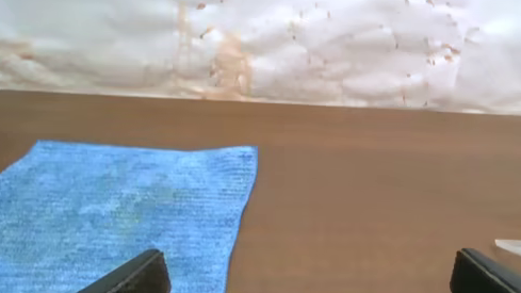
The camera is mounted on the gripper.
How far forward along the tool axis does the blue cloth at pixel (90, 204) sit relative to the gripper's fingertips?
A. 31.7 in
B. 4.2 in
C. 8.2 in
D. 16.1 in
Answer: C.
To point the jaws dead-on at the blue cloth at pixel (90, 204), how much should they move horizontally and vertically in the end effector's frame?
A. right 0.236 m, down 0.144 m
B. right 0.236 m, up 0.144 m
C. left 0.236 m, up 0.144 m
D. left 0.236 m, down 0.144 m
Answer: D.
